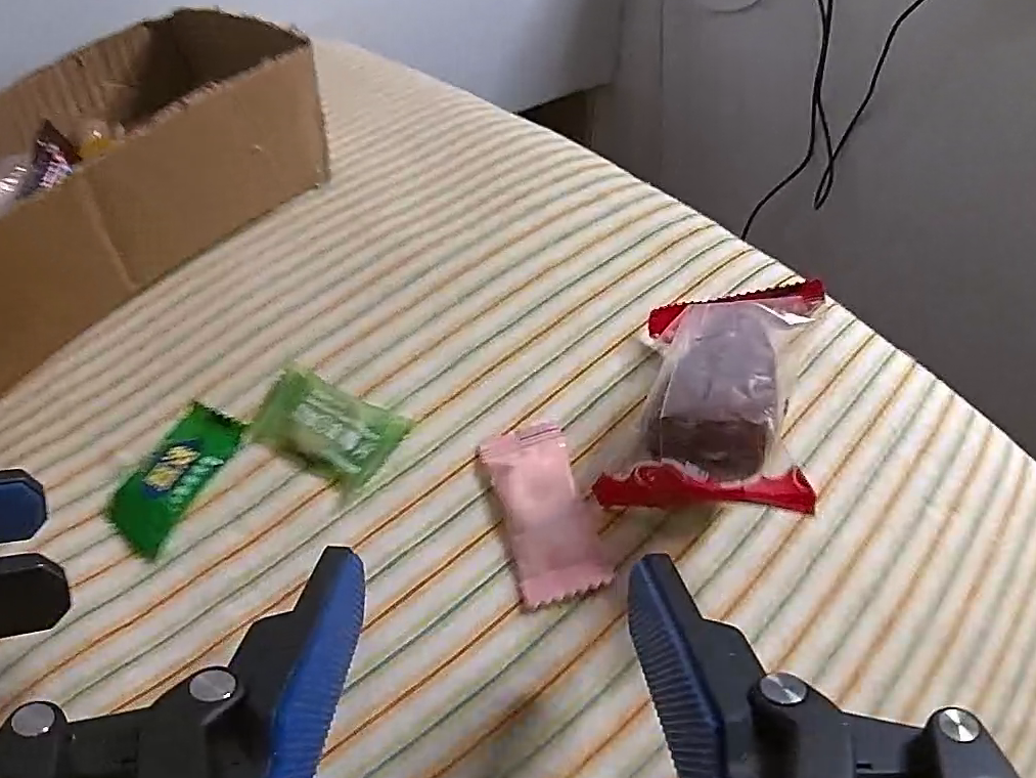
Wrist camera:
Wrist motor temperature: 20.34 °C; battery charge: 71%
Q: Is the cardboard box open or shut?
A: open
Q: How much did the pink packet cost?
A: I can't tell the pink packet's price from the photo.
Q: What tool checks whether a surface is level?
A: a spirit level
Q: How wide does the pink packet located at 544,513 measure? I need it in centimeters. No need to be exact.
A: 2 centimeters
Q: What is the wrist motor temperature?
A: The wrist motor temperature is 20.34 °C.
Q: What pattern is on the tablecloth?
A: It has thin coloured stripes on a pale background.
